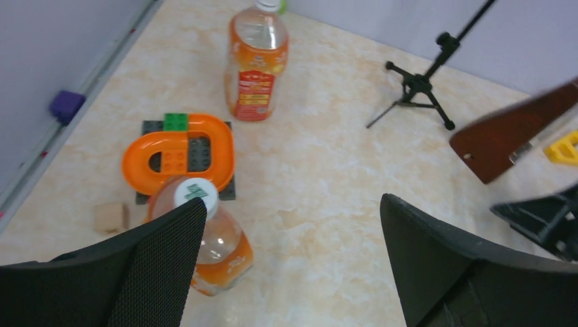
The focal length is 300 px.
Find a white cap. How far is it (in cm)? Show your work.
Position in the image: (198, 187)
Edges: (177, 188), (217, 203)
Size in pixels = √((217 - 177)² + (203 - 188)²) = 43 px
Actual size ≈ 3.0 cm
Distance = focal length × actual size / size in pixels = 300 × 3.0 / 43 = 20.9 cm
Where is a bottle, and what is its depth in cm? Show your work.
Position in the image: (257, 30)
Edges: (228, 57), (286, 62)
Size in pixels = √((286 - 228)² + (62 - 57)²) = 58 px
Actual size ≈ 7.4 cm
Distance = focal length × actual size / size in pixels = 300 × 7.4 / 58 = 38.3 cm
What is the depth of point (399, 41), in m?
0.66
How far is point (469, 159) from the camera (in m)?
0.54
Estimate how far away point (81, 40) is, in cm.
46.2
